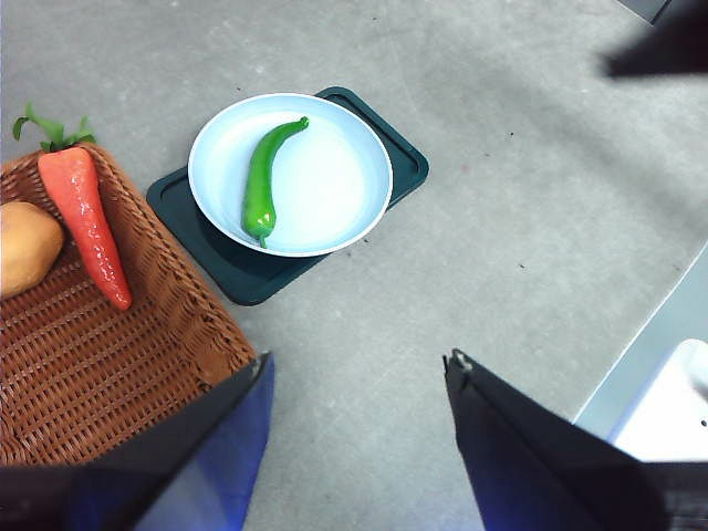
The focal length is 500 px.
If the yellow-brown potato at (33, 237) and the green pepper at (259, 209) exchange spots in this image, where does the green pepper at (259, 209) sit relative to the yellow-brown potato at (33, 237), left or right?
A) left
B) right
A
Would it be a mistake to describe the green pepper at (259, 209) as being to the left of the yellow-brown potato at (33, 237) in this photo?
A) yes
B) no
A
